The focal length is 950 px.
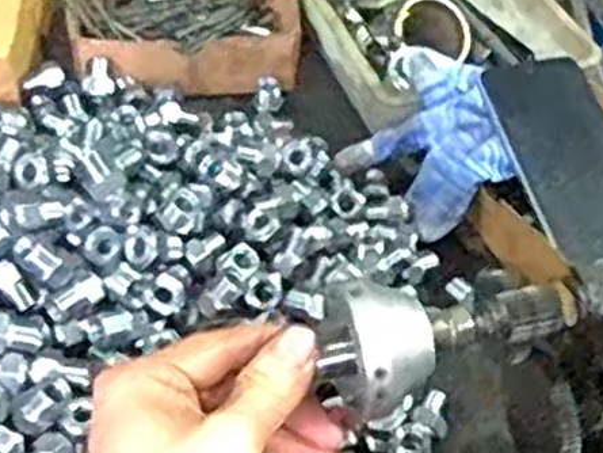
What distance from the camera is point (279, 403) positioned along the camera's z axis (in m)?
0.321

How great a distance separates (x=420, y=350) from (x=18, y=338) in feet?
0.790

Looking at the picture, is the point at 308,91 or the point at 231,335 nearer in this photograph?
the point at 231,335

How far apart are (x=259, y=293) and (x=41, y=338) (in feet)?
0.407

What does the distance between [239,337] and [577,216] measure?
0.315m

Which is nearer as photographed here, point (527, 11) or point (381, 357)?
point (381, 357)

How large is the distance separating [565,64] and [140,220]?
311mm

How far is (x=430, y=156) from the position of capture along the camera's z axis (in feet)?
2.039

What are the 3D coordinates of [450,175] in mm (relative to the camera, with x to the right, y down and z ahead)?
(95, -32, 606)

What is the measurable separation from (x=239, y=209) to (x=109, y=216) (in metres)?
0.086

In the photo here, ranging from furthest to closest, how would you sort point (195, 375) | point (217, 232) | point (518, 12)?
point (518, 12) > point (217, 232) > point (195, 375)

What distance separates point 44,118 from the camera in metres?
0.648

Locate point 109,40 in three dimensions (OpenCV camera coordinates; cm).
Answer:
(-13.9, -13.5, 69.1)

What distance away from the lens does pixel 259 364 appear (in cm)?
33.1

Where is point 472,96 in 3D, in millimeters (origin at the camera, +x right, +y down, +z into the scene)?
(113, -85, 626)

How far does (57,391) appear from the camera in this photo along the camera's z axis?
48.3 cm

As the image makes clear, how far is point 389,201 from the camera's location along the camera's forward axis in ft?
2.044

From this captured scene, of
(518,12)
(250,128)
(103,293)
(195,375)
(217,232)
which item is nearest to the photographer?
(195,375)

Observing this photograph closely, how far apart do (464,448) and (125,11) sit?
0.438 meters

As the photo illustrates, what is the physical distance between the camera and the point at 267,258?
573 millimetres

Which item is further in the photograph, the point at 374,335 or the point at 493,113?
the point at 493,113

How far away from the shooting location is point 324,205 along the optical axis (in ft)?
1.997

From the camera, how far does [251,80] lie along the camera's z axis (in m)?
0.710
